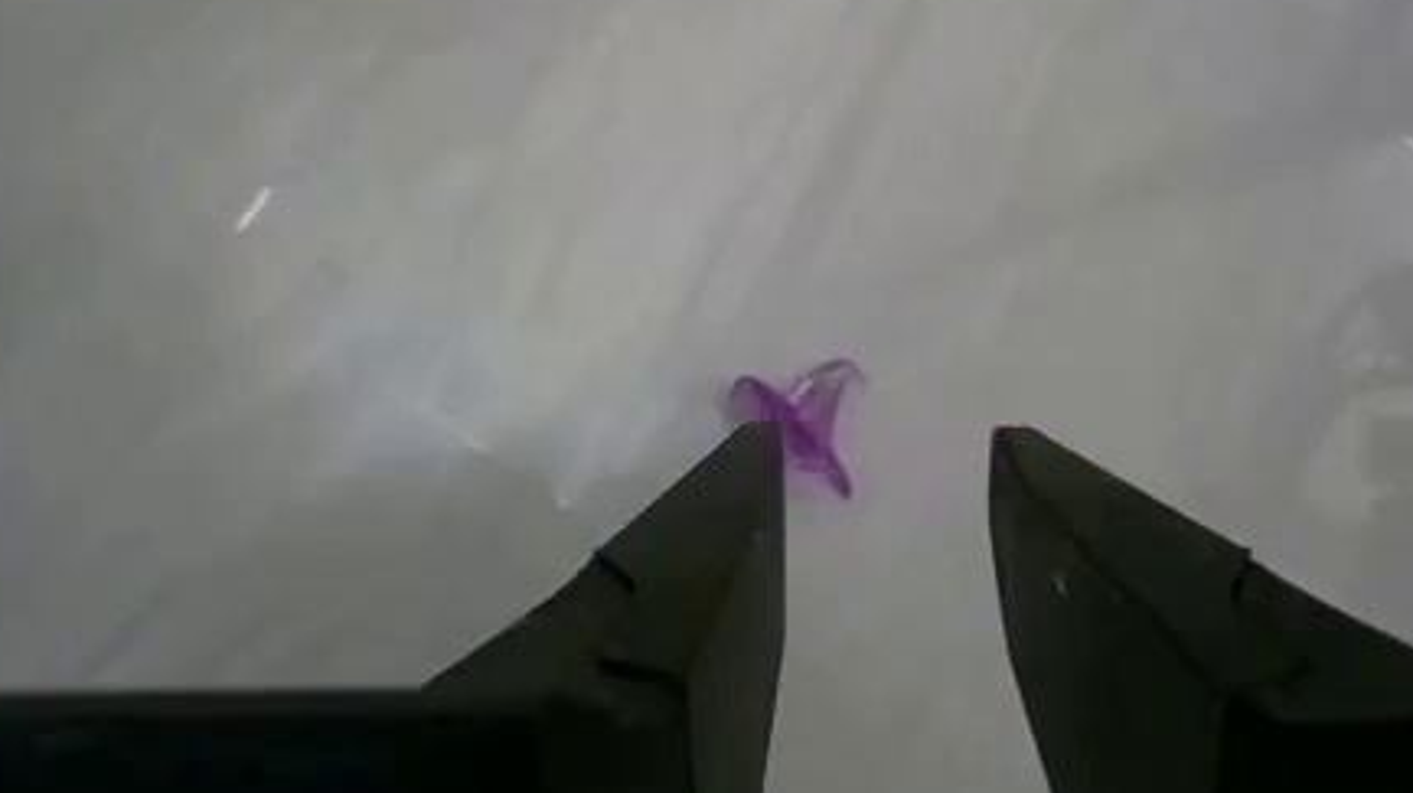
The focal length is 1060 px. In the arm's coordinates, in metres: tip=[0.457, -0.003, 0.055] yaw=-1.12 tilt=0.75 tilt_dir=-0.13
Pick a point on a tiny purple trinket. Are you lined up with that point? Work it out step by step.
Tiny purple trinket: pixel (804, 416)
Where the gripper would land if lowered vertically: (701, 501)
Offset right in the picture ≈ 0.016 m
Offset up in the picture ≈ 0.013 m
Picture right, in the arm's axes = (cos(yaw), sin(yaw)) = (cos(-1.12), sin(-1.12)) = (0.436, -0.900)
Picture up, in the arm's axes = (-sin(yaw), cos(yaw)) = (0.900, 0.436)
Move = offset right × picture right + offset up × picture up = 0.016 × (0.436, -0.900) + 0.013 × (0.900, 0.436) = (0.019, -0.009) m
Goal = tip + move = (0.457, -0.003) + (0.019, -0.009) = (0.476, -0.012) m
Length of the move = √(0.019² + (-0.009)²) = 0.021 m
Lined up (within 0.02 m)? 0.021 ≥ 0.02, so no
